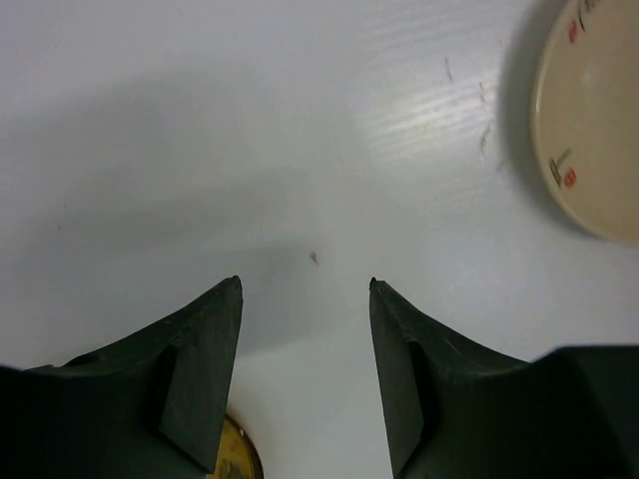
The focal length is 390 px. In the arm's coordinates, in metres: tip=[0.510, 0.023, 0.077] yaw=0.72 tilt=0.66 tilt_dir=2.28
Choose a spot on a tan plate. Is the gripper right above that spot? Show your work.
Tan plate: at (593, 130)
Spot straight below the gripper: (308, 249)
Gap right in the picture ≈ 0.144 m
Gap up in the picture ≈ 0.061 m
Picture right, in the arm's axes = (cos(yaw), sin(yaw)) = (cos(0.72), sin(0.72)) = (0.752, 0.659)
Picture up, in the arm's axes = (-sin(yaw), cos(yaw)) = (-0.659, 0.752)
Move = gap right × picture right + gap up × picture up = 0.144 × (0.752, 0.659) + 0.061 × (-0.659, 0.752) = (0.068, 0.141) m
New position = tip + move = (0.510, 0.023) + (0.068, 0.141) = (0.578, 0.164) m
Distance to move = √(0.068² + 0.141²) = 0.157 m
Lined up (within 0.02 m)? 0.157 ≥ 0.02, so no
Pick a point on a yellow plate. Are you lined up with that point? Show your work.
Yellow plate: at (235, 454)
Spot straight below the gripper: (308, 249)
Gap right in the picture ≈ -0.047 m
Gap up in the picture ≈ -0.130 m
Picture right, in the arm's axes = (cos(yaw), sin(yaw)) = (cos(0.72), sin(0.72)) = (0.752, 0.659)
Picture up, in the arm's axes = (-sin(yaw), cos(yaw)) = (-0.659, 0.752)
Move = gap right × picture right + gap up × picture up = -0.047 × (0.752, 0.659) + (-0.130) × (-0.659, 0.752) = (0.050, -0.129) m
New position = tip + move = (0.510, 0.023) + (0.050, -0.129) = (0.560, -0.106) m
Distance to move = √(0.050² + (-0.129)²) = 0.138 m
Lined up (within 0.02 m)? 0.138 ≥ 0.02, so no
